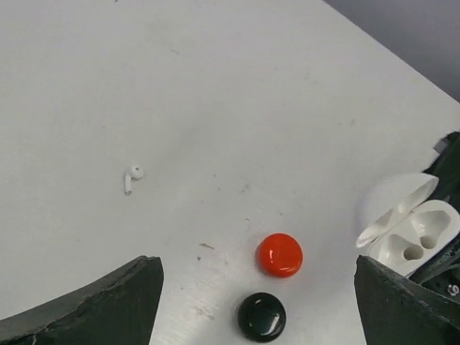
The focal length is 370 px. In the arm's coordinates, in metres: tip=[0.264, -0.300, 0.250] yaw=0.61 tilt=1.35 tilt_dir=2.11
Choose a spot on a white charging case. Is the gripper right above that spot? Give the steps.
White charging case: pixel (404, 230)
Spot straight below the gripper: (181, 341)
Error right in the image ~ 0.062 m
Error up in the image ~ 0.017 m
Image right, in the arm's axes = (cos(yaw), sin(yaw)) = (cos(0.61), sin(0.61)) = (0.820, 0.573)
Image up, in the arm's axes = (-sin(yaw), cos(yaw)) = (-0.573, 0.820)
Move = error right * image right + error up * image up = 0.062 * (0.820, 0.573) + 0.017 * (-0.573, 0.820) = (0.041, 0.049) m
Target = tip + move = (0.264, -0.300) + (0.041, 0.049) = (0.305, -0.251) m
Distance to move = sqrt(0.041**2 + 0.049**2) = 0.064 m
Lined up (within 0.02 m)? 0.064 >= 0.02, so no
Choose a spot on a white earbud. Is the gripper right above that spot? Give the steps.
White earbud: pixel (134, 172)
Spot straight below the gripper: (181, 341)
Error right in the image ~ -0.068 m
Error up in the image ~ 0.162 m
Image right, in the arm's axes = (cos(yaw), sin(yaw)) = (cos(0.61), sin(0.61)) = (0.820, 0.573)
Image up, in the arm's axes = (-sin(yaw), cos(yaw)) = (-0.573, 0.820)
Move = error right * image right + error up * image up = -0.068 * (0.820, 0.573) + 0.162 * (-0.573, 0.820) = (-0.149, 0.094) m
Target = tip + move = (0.264, -0.300) + (-0.149, 0.094) = (0.115, -0.206) m
Distance to move = sqrt((-0.149)**2 + 0.094**2) = 0.176 m
Lined up (within 0.02 m)? 0.176 >= 0.02, so no
